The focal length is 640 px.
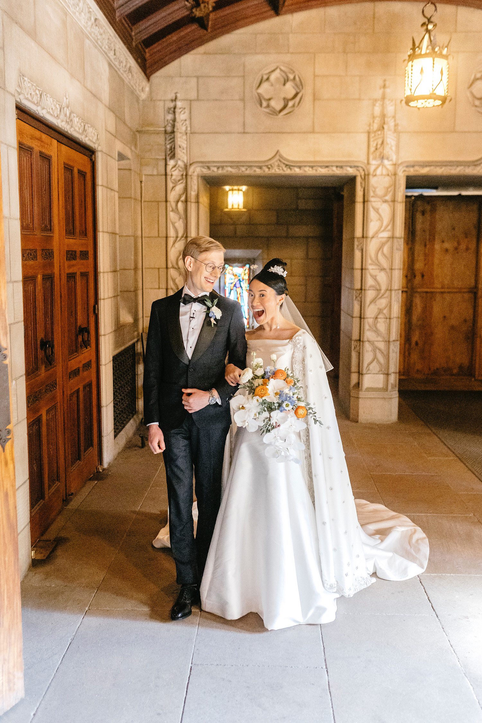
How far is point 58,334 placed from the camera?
4379 millimetres

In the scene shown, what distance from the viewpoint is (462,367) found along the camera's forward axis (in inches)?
356

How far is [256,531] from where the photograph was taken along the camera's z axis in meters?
3.12

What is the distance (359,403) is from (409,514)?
2.78 m

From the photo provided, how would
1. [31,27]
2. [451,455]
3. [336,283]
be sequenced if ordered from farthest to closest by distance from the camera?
[336,283] > [451,455] > [31,27]

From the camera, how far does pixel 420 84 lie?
591 cm

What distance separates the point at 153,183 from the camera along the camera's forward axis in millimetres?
6977

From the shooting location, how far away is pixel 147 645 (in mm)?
2922

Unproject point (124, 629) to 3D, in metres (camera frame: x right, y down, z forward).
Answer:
(-0.56, 1.29, 3.05)

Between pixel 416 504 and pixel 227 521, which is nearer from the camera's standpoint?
pixel 227 521

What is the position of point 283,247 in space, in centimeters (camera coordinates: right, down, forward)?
(69, -187, 1045)

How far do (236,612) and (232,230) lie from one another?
26.0 ft

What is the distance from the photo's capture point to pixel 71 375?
15.3 feet

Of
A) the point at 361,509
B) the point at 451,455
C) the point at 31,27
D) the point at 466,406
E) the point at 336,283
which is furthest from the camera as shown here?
the point at 336,283

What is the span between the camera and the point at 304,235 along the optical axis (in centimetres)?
1039

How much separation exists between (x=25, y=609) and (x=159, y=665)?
2.92ft

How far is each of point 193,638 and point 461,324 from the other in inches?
280

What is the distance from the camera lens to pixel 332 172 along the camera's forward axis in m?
6.85

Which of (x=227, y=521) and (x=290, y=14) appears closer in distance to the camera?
(x=227, y=521)

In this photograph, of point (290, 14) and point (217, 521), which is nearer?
point (217, 521)

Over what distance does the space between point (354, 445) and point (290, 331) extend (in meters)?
3.22

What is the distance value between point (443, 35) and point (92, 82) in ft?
12.7

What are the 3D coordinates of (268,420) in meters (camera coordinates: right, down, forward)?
(0.13, 0.28, 3.05)
